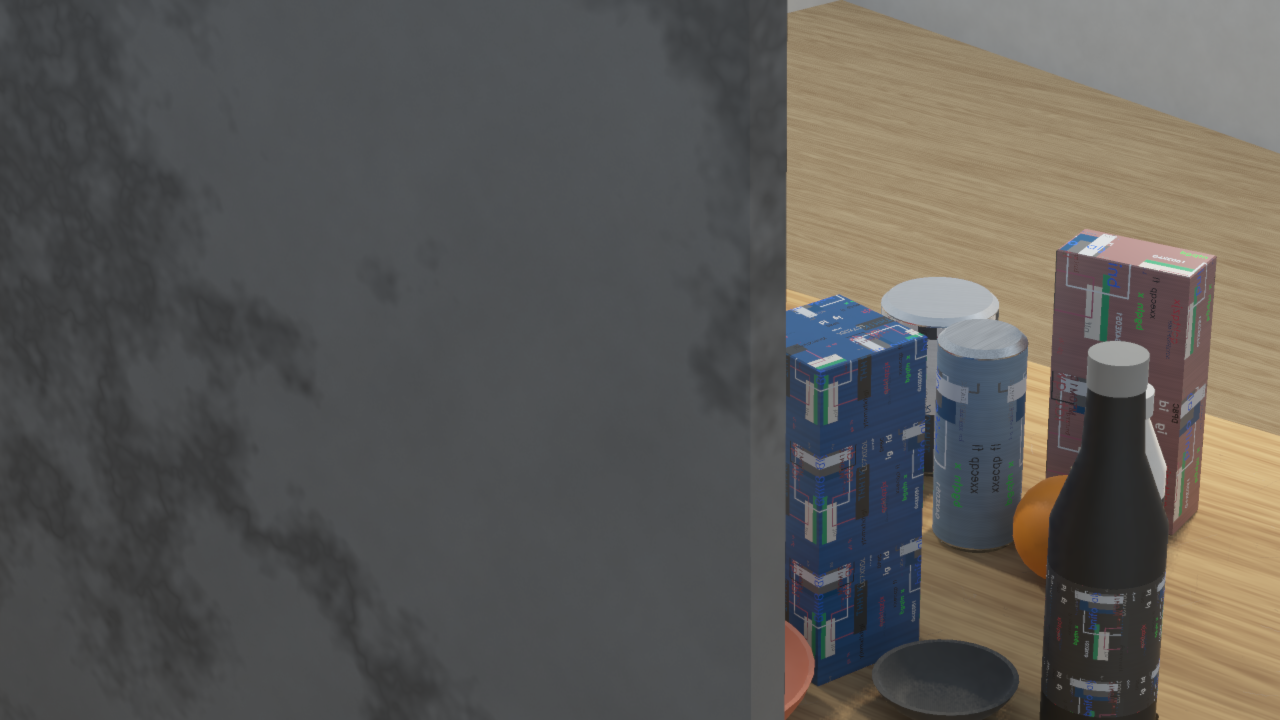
Operator: Please give distance of the bottle at (1106, 556) from point (1125, 677). In centimeters, please.
Robot: I'd say 7 cm.
Operator: Tell me how far into the scene the bowl at (945, 680) sits, measured from the camera. In centimeters, please.
Robot: Somewhere near 151 cm.
Operator: Which lies at a shorter distance from the camera: the box at (1150, 316) or point (171, 127)?
Robot: That would be point (171, 127).
Operator: How far into the scene is point (835, 564), counting from the camera? In centimeters, please.
Robot: It's about 149 cm away.
Operator: Distance from camera to point (1101, 305) minus distance to the bottle at (1106, 556): what is it? In centimeters, please.
Robot: 27 cm, approximately.
Operator: Tell me the depth offset from point (1125, 677) to point (1151, 366). In centimeters, please.
Robot: That's about 23 cm.
Operator: So how far is point (1120, 249) from the bowl at (945, 680)? In centimeters, please.
Robot: About 30 cm, straight-line.
Operator: From the camera's point of view, is point (1120, 249) or point (1088, 641) farther away?
Robot: Farther: point (1120, 249)
